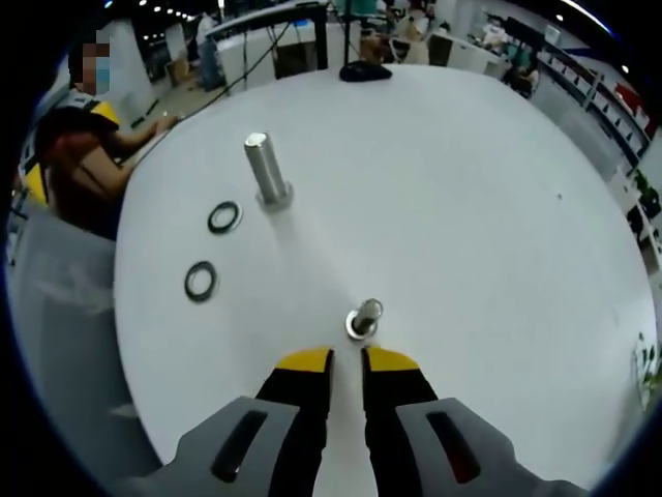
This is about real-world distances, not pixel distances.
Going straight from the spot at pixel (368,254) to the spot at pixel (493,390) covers 149 mm.
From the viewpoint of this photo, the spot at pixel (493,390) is 109 mm away.
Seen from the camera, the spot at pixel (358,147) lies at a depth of 217 mm.
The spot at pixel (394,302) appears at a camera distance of 144 mm.
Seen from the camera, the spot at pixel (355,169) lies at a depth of 201 mm.
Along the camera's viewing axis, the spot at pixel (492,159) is 219 mm out.
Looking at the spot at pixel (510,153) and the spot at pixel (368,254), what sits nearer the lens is the spot at pixel (368,254).
